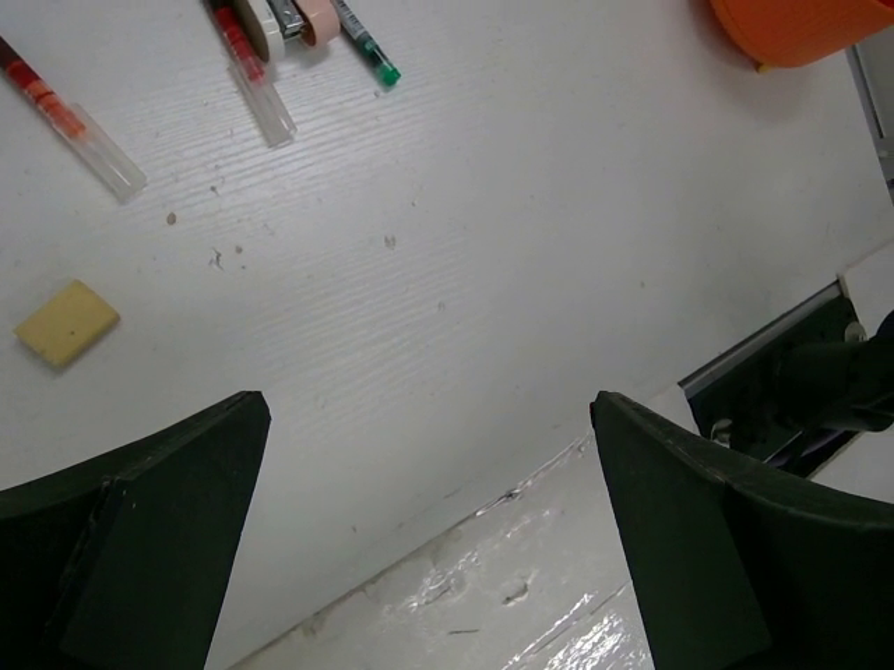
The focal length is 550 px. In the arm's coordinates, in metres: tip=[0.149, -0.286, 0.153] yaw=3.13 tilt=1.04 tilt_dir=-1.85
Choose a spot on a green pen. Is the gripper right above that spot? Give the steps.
Green pen: pixel (386, 73)
Where the gripper would land: (327, 399)
Gap right in the picture ≈ 0.027 m
Gap up in the picture ≈ 0.177 m
Picture right, in the arm's axes = (cos(yaw), sin(yaw)) = (cos(3.13), sin(3.13)) = (-1.000, 0.012)
Picture up, in the arm's axes = (-sin(yaw), cos(yaw)) = (-0.012, -1.000)
Move = gap right · picture right + gap up · picture up = 0.027 · (-1.000, 0.012) + 0.177 · (-0.012, -1.000) = (-0.029, -0.177) m
Goal = tip + move = (0.149, -0.286) + (-0.029, -0.177) = (0.120, -0.463) m
Distance to move = √((-0.029)² + (-0.177)²) = 0.179 m
Lined up (within 0.02 m)? 0.179 ≥ 0.02, so no
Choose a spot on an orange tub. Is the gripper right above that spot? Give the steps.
Orange tub: pixel (784, 34)
Where the gripper would land: (327, 399)
Gap right in the picture ≈ 0.300 m
Gap up in the picture ≈ 0.246 m
Picture right, in the arm's axes = (cos(yaw), sin(yaw)) = (cos(3.13), sin(3.13)) = (-1.000, 0.012)
Picture up, in the arm's axes = (-sin(yaw), cos(yaw)) = (-0.012, -1.000)
Move = gap right · picture right + gap up · picture up = 0.300 · (-1.000, 0.012) + 0.246 · (-0.012, -1.000) = (-0.303, -0.242) m
Goal = tip + move = (0.149, -0.286) + (-0.303, -0.242) = (-0.154, -0.528) m
Distance to move = √((-0.303)² + (-0.242)²) = 0.388 m
Lined up (within 0.02 m)? 0.388 ≥ 0.02, so no
